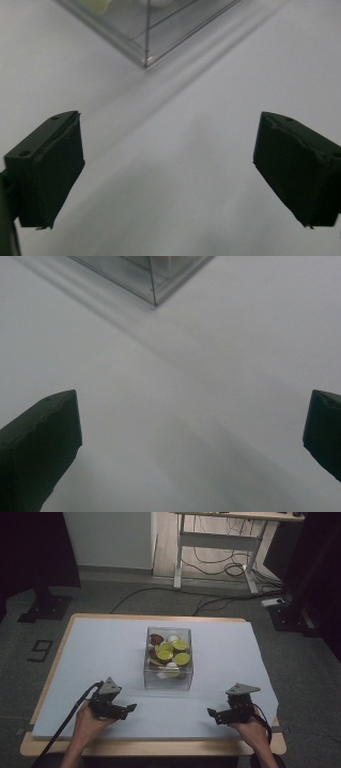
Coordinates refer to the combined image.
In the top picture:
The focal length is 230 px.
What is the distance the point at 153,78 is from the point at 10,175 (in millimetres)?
123

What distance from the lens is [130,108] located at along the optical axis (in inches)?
6.15

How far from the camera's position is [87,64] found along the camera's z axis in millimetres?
171

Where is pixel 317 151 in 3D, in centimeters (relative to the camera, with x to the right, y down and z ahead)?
(4.5, 0.7, 7.3)

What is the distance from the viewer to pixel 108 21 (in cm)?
19.5

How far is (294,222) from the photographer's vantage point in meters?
0.133

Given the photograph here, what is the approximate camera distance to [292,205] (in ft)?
0.274

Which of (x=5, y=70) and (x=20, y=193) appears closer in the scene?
(x=20, y=193)

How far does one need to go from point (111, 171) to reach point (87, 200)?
2.0 cm

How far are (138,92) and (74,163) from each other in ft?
0.283

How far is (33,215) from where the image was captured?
6.8cm

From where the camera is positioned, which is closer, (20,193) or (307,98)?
(20,193)

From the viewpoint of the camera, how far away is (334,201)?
2.90 inches

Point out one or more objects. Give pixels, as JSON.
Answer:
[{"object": "box", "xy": [146, 32]}]

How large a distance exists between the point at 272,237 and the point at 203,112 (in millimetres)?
84

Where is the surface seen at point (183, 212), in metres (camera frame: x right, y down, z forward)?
(0.007, 0.047, 0.128)

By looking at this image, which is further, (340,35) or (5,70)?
(340,35)

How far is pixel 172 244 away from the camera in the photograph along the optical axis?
11.9 centimetres
